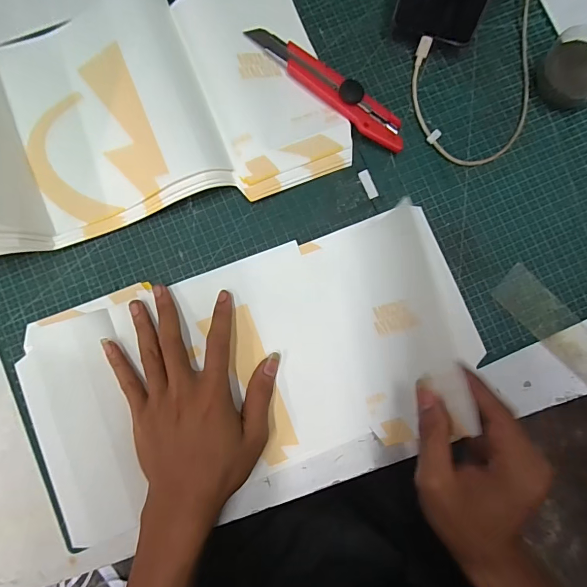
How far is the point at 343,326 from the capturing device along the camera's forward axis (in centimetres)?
33.6

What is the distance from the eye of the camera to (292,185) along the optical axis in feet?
1.142

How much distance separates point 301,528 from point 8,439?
0.301m

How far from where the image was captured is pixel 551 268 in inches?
13.94

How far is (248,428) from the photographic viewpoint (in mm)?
298

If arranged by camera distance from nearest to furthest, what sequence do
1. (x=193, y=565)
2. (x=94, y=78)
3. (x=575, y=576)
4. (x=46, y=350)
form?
(x=193, y=565) < (x=46, y=350) < (x=94, y=78) < (x=575, y=576)

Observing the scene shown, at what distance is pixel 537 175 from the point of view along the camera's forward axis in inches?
14.36

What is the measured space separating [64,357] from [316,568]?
331mm

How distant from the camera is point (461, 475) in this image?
25.2cm

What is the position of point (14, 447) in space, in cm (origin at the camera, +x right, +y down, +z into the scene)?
(-23.4, 12.9, 32.2)

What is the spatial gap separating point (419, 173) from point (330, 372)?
7.99 inches

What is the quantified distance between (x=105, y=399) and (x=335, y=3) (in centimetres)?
42.6

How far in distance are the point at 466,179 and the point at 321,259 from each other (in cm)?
15.9

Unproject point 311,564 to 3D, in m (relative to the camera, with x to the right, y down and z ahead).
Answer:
(0.020, 0.287, 0.406)

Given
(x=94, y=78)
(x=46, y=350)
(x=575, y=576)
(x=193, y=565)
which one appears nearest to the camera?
(x=193, y=565)

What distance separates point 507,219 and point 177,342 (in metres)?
0.318

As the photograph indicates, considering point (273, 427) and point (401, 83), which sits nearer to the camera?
point (273, 427)

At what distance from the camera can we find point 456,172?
36.1 cm

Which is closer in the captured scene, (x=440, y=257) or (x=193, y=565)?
(x=193, y=565)

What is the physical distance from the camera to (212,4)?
0.352 m

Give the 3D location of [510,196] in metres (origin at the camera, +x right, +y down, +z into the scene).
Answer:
(0.205, -0.091, 0.362)

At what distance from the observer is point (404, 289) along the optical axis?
330 millimetres

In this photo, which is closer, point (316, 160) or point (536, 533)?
point (316, 160)
